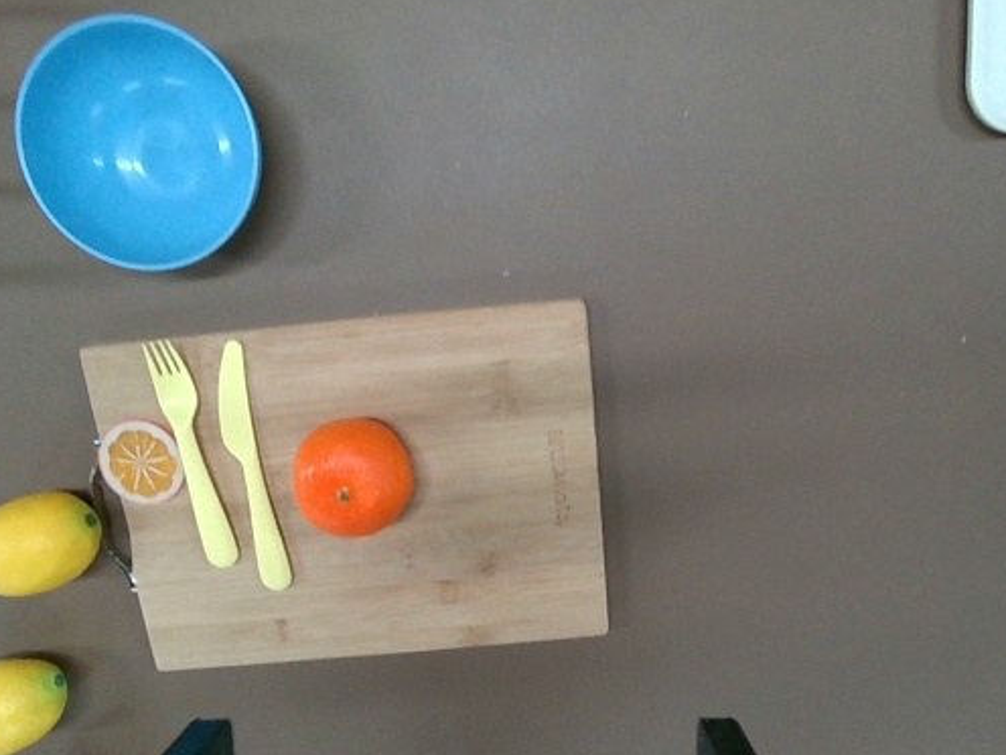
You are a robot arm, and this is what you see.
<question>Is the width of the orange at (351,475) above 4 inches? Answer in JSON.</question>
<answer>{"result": false}</answer>
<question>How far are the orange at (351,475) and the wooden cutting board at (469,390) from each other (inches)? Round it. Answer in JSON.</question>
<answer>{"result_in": 4}</answer>
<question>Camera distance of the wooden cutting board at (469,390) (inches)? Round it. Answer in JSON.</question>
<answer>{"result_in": 20}</answer>
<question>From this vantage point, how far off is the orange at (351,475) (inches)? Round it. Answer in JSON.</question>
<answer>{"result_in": 19}</answer>
